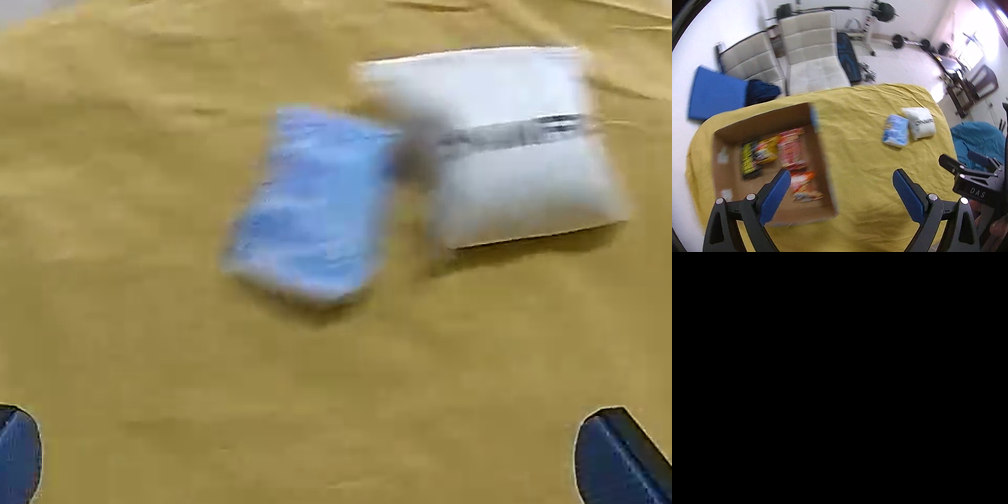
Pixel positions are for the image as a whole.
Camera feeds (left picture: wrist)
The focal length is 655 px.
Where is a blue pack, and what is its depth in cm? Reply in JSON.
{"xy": [311, 208], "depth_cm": 31.9}
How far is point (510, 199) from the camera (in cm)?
30.5
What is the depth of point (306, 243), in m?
0.315
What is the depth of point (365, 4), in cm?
38.8
